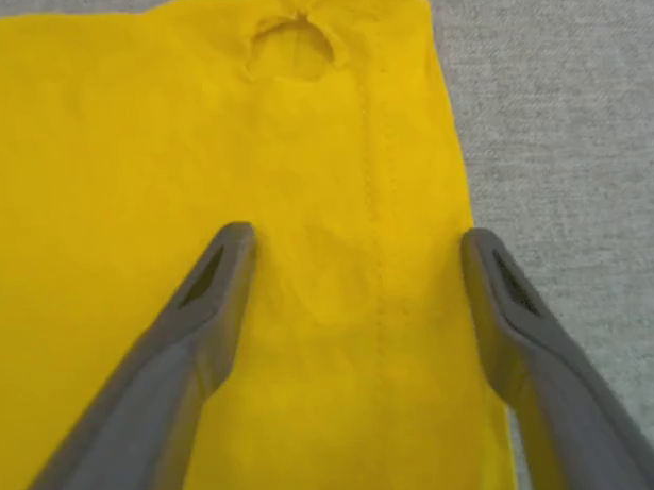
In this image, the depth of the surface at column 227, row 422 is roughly 4.0 in.
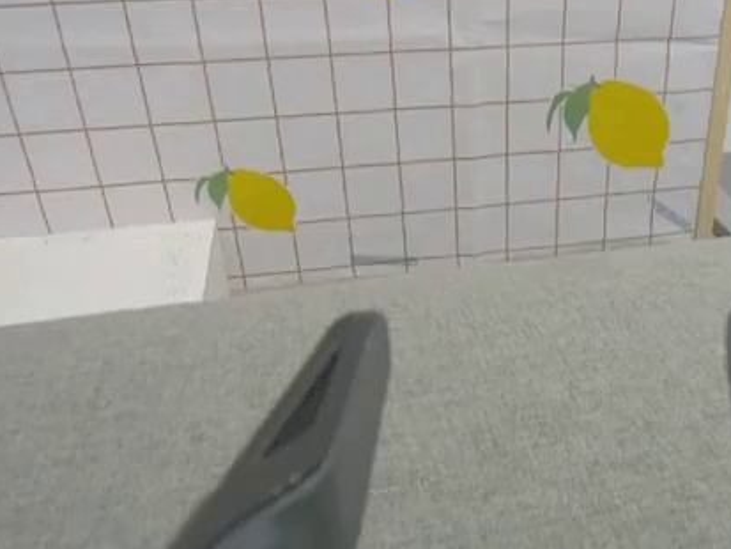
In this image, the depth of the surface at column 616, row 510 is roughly 6.8 in.
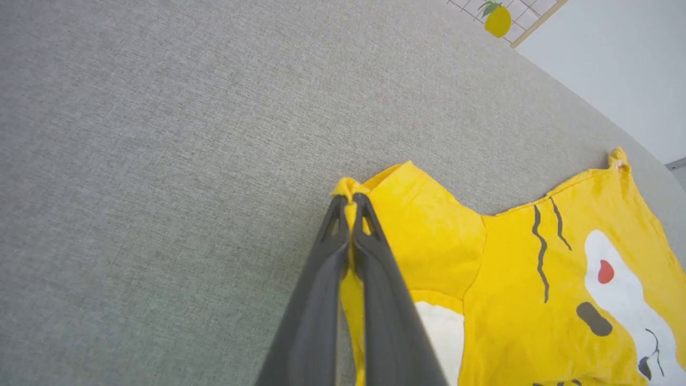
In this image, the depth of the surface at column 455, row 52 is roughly 10.9 in.
